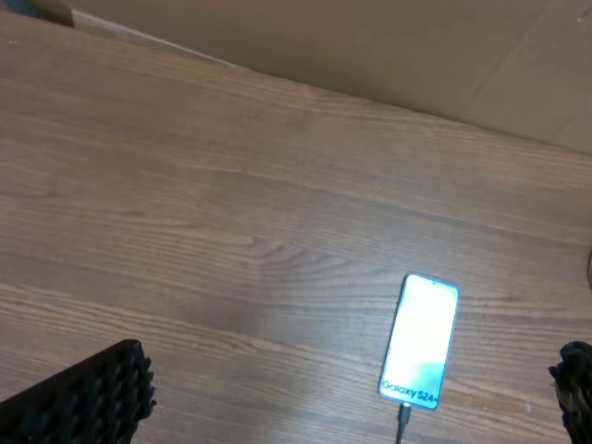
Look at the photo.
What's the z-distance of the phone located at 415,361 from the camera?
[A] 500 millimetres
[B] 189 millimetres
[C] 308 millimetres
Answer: A
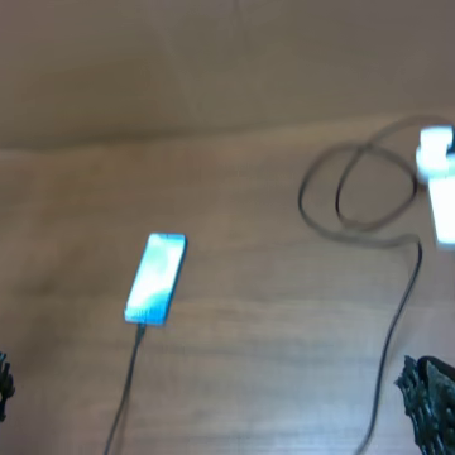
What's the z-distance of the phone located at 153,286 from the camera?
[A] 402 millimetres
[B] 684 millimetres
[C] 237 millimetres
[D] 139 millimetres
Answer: B
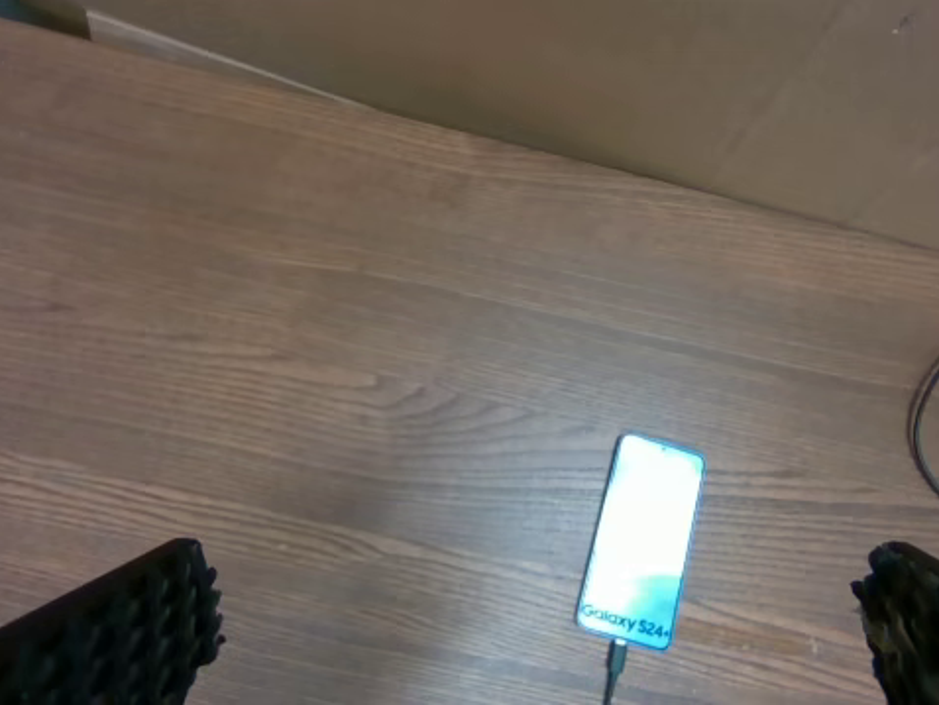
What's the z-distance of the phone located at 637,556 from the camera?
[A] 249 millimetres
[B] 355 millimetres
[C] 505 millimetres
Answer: C
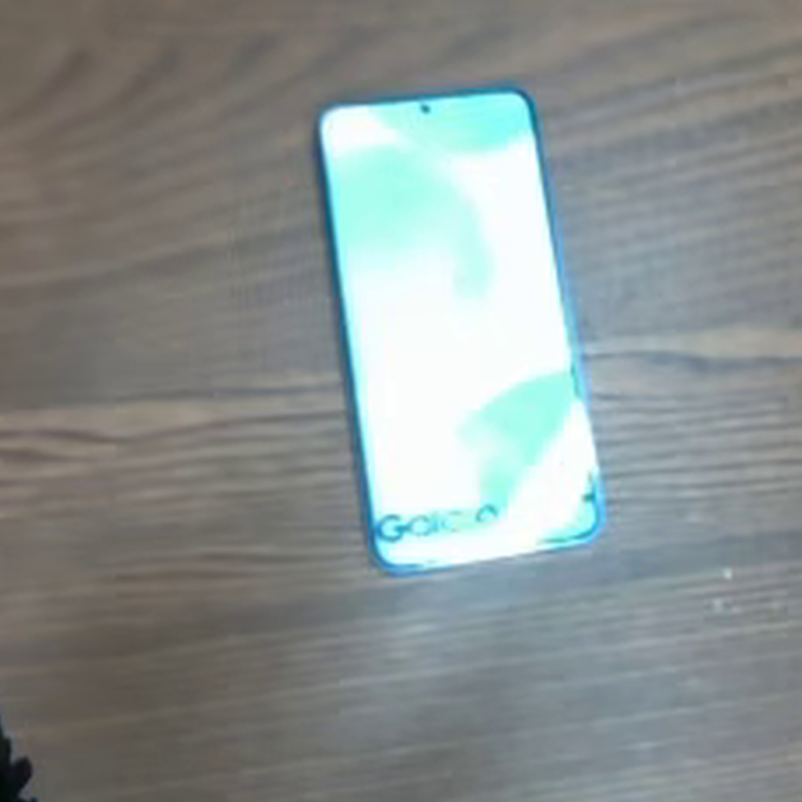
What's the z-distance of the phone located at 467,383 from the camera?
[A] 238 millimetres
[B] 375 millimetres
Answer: B
